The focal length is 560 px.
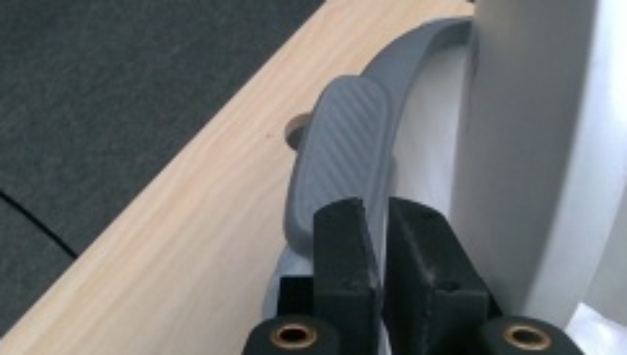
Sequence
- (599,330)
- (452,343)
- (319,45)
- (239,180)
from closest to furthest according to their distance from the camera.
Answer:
(452,343), (599,330), (239,180), (319,45)

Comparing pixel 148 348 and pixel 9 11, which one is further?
pixel 9 11

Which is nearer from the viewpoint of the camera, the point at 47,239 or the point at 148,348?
the point at 148,348

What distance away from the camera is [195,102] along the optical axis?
56.55 inches

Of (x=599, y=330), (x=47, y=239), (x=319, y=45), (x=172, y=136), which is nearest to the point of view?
(x=599, y=330)

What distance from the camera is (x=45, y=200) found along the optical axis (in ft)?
4.13

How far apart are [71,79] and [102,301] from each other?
1.20 m

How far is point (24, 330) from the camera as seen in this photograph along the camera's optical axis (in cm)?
40.4

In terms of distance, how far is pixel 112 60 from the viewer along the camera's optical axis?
151.2 centimetres

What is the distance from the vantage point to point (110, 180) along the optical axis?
51.06 inches

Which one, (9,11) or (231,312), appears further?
(9,11)

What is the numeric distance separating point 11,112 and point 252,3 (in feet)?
2.33

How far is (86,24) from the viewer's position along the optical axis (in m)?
1.59

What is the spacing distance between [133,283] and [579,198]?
394mm

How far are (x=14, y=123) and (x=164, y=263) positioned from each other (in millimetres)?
1145

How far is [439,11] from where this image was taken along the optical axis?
2.015ft

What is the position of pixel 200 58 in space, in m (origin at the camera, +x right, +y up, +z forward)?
(-0.299, 0.316, 1.525)

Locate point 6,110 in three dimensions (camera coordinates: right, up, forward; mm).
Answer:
(-757, 165, 1406)

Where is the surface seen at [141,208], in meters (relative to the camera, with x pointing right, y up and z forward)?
(-0.142, -0.026, 0.466)

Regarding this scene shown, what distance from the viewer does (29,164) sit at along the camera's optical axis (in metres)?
1.32

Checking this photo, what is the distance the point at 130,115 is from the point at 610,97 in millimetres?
1424

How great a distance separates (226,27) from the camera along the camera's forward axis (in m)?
1.60

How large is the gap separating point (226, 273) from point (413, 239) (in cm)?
35.5
